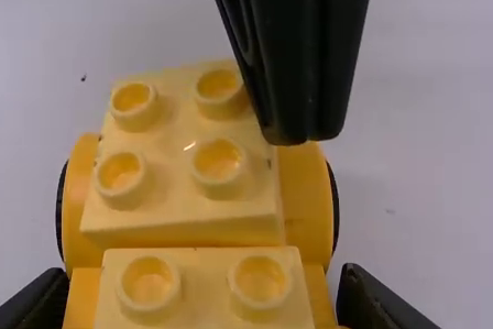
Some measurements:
Work out how far the light yellow block at (192, 319) is from the camera's viewpoint. [m] Round it. Digits only. 0.06
